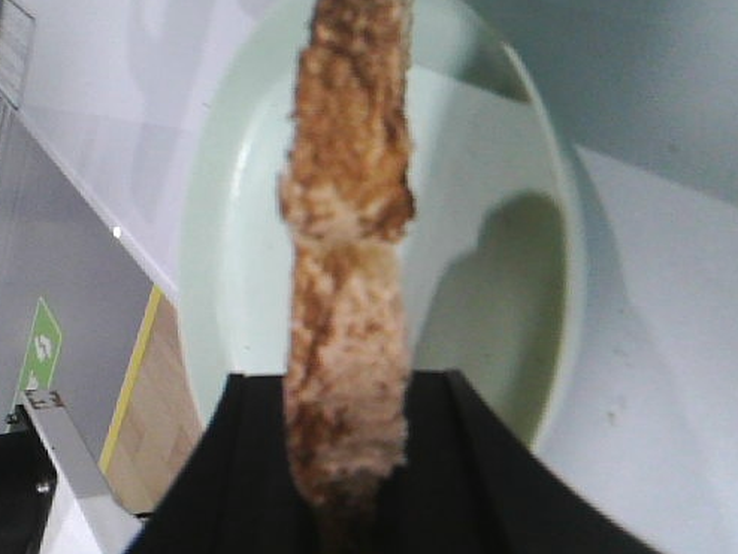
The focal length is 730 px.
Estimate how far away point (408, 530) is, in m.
0.086
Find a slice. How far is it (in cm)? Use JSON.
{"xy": [350, 187], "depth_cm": 8.0}
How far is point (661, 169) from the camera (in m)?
0.175
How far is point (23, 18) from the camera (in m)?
0.541
